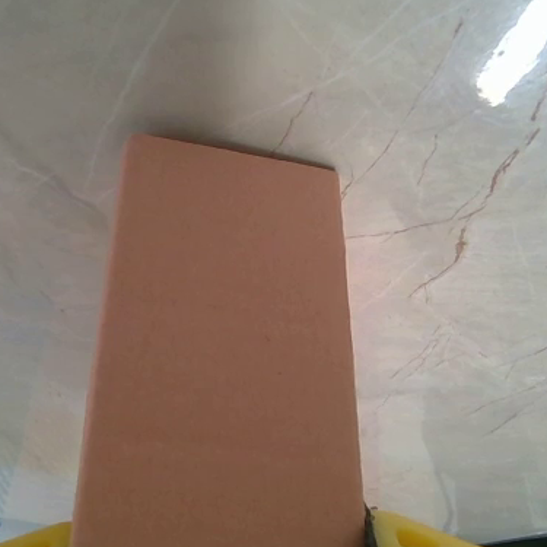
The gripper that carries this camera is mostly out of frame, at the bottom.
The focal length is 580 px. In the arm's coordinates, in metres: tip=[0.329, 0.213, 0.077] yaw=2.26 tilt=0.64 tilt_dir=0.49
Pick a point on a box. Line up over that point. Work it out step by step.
Box: at (213, 397)
Going straight down, the gripper lands at: (256, 213)
Gap right in the image ≈ -0.002 m
Gap up in the image ≈ 0.018 m (measured in the arm's xy plane; from this camera angle, the point appears below the landing spot)
Image right, in the arm's axes = (cos(yaw), sin(yaw)) = (cos(2.26), sin(2.26)) = (-0.636, 0.772)
Image up, in the arm's axes = (-sin(yaw), cos(yaw)) = (-0.772, -0.636)
Move = gap right × image right + gap up × image up = -0.002 × (-0.636, 0.772) + 0.018 × (-0.772, -0.636) = (-0.013, -0.013) m
New position = tip + move = (0.329, 0.213) + (-0.013, -0.013) = (0.316, 0.200) m
Distance to move = √((-0.013)² + (-0.013)²) = 0.018 m
Lined up before moving (within 0.02 m)? 0.018 < 0.02, so yes
